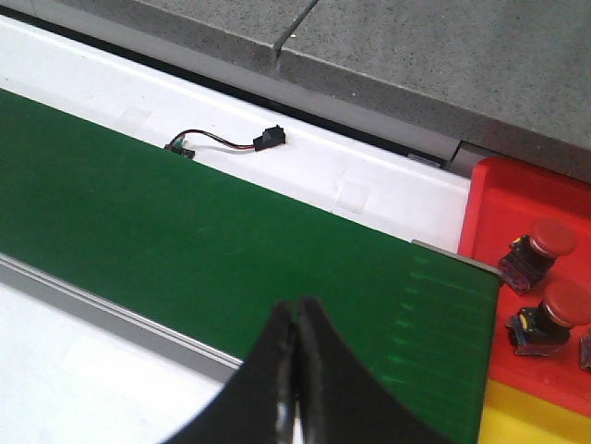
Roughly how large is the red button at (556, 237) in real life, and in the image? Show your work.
Real size: about 3.7 cm
Endpoints: (530, 237), (575, 237)
Size in the image = 575 - 530 = 45 px
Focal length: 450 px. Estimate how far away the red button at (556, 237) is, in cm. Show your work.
Distance from the camera = focal length * real size / size in the image = 450 * 3.7 / 45 = 37.0 cm
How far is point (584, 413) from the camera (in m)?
0.348
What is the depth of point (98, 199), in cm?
38.6
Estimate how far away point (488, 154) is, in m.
0.506
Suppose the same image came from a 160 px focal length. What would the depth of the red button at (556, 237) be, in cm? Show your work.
Distance from the camera = focal length * real size / size in the image = 160 * 3.7 / 45 = 13.2 cm
